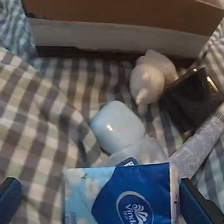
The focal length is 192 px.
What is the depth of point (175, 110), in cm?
18.2
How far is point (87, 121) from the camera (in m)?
0.174
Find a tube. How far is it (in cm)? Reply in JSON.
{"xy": [203, 140], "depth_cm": 17.0}
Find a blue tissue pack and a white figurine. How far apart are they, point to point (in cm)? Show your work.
Blue tissue pack: at (120, 206), depth: about 9.6 cm
White figurine: at (151, 78), depth: about 18.5 cm
Gap in the image plane: about 10.2 cm
Depth gap = 18.5 - 9.6 = 8.9 cm
Straight-line distance = sqrt(gap in the image plane^2 + depth gap^2) = sqrt(10.2^2 + 8.9^2) = 13.5 cm
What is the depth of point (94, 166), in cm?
14.7
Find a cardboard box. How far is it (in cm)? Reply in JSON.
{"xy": [123, 3], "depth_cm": 15.3}
